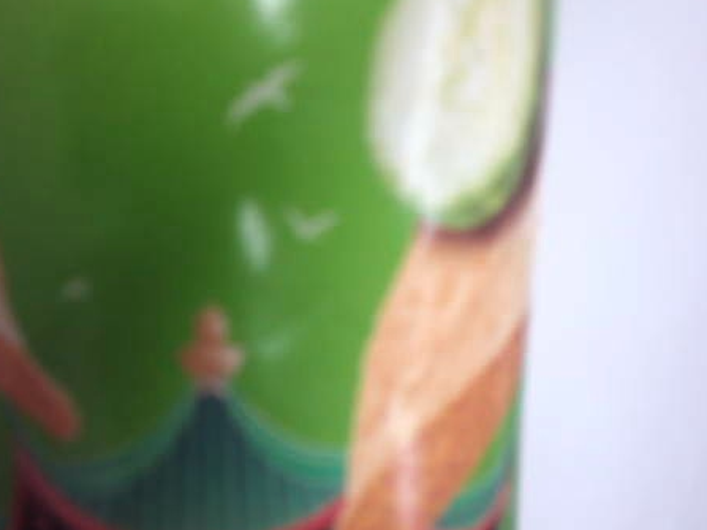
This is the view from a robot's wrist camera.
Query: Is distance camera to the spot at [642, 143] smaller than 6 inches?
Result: No
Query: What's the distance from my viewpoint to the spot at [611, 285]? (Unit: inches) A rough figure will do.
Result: 8
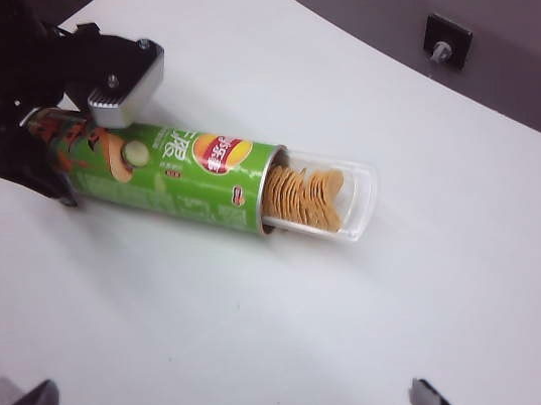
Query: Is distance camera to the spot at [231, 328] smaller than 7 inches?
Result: No
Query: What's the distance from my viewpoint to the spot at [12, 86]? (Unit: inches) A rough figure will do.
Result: 12
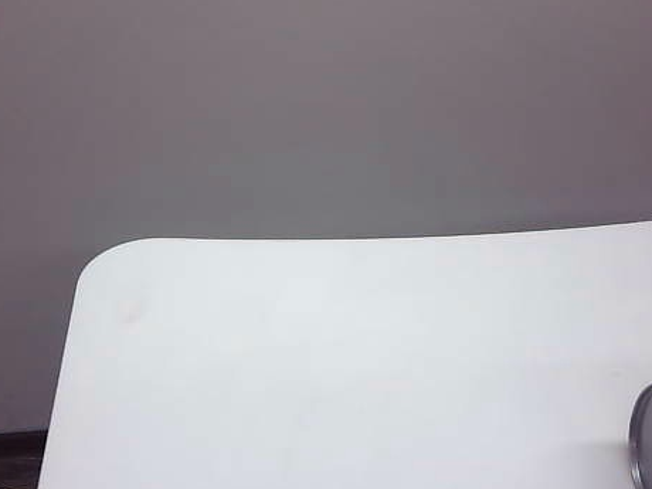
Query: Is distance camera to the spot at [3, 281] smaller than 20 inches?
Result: No
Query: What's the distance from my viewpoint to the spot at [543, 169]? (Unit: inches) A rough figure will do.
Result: 35
